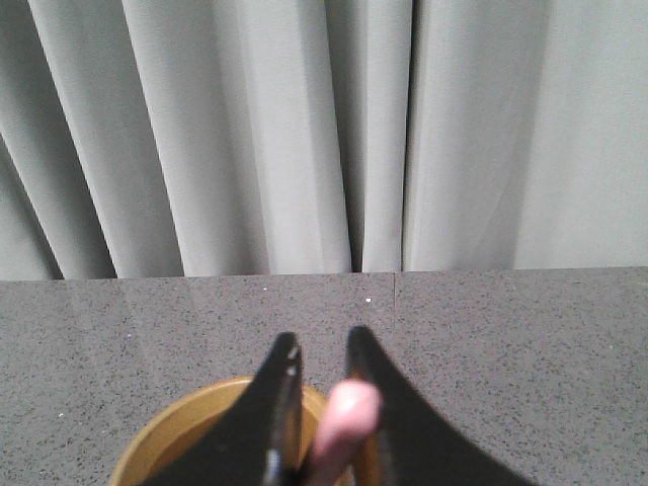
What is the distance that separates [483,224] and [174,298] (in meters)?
0.331

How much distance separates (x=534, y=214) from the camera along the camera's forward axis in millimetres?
511

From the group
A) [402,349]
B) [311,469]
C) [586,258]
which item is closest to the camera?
[311,469]

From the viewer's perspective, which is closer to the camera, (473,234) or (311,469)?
(311,469)

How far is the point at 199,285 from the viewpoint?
0.543 meters

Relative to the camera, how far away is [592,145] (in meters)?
0.458

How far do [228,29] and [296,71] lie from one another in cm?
8.1

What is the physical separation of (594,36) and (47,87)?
0.511 metres

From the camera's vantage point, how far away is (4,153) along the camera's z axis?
20.77 inches

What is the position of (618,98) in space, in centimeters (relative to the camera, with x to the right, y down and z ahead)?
(25.1, -11.6, 43.2)

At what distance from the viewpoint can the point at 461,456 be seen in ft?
0.216

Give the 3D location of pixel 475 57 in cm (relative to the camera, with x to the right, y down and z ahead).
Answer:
(12.6, -14.9, 42.4)

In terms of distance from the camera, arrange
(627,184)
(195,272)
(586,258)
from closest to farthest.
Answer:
1. (627,184)
2. (586,258)
3. (195,272)

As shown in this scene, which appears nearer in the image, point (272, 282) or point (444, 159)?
point (444, 159)

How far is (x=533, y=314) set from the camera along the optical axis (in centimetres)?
43.9

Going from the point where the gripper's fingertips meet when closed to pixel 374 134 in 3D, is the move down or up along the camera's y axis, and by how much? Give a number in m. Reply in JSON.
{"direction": "up", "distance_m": 0.122}

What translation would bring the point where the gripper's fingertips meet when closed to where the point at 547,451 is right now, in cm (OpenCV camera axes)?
(13.6, 10.5, 19.5)

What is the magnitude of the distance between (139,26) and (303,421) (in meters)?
0.376

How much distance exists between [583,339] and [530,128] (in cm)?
19.7

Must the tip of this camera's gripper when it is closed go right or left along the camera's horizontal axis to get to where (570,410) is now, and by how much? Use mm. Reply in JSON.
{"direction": "right", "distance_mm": 164}

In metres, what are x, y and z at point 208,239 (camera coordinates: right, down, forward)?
(-0.130, 0.008, 0.537)

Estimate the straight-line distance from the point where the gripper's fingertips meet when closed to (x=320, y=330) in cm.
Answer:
33.5

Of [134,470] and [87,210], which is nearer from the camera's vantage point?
[134,470]

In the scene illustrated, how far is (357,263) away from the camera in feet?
1.765

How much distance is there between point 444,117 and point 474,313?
17.8cm

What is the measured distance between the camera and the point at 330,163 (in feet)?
1.541

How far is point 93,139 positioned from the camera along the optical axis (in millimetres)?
494
